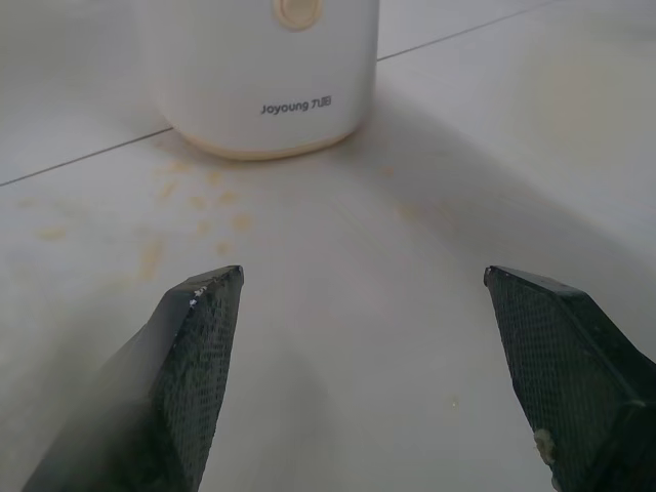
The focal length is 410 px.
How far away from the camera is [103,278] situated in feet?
0.538

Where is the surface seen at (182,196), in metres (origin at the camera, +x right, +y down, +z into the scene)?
(-0.072, -0.024, 0.201)

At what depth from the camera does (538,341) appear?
0.255 feet

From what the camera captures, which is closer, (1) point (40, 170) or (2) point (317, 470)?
(2) point (317, 470)

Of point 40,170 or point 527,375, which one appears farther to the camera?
point 40,170

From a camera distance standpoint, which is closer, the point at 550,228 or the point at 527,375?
the point at 527,375

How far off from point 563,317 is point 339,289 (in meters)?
0.100

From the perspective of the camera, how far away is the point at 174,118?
0.715 ft

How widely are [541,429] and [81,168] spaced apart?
0.229 meters

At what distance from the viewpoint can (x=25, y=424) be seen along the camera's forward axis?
12.5cm

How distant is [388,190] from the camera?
211 millimetres

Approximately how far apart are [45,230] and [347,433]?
158 millimetres

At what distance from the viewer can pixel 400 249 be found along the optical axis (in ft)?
0.596

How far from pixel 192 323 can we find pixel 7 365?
11.5cm

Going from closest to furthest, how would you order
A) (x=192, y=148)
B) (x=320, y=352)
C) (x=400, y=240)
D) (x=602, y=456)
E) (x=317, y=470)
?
(x=602, y=456) → (x=317, y=470) → (x=320, y=352) → (x=400, y=240) → (x=192, y=148)

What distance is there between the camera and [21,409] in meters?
0.128

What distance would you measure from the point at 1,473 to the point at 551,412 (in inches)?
5.81

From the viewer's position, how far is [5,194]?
0.629 feet

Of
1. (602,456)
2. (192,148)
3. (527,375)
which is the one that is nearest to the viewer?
(602,456)

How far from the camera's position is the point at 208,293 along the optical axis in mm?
78

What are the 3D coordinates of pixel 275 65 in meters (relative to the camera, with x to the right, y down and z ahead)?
(-0.024, -0.085, 0.189)

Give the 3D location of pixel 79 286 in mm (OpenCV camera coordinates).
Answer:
(-100, 17, 160)

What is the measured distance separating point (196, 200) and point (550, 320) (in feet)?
0.552
